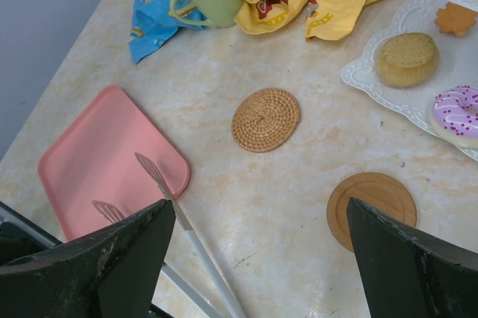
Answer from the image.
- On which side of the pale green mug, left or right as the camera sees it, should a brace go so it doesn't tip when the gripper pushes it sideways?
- Left.
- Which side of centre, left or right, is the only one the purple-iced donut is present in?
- Right.
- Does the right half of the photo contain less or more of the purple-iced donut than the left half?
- More.
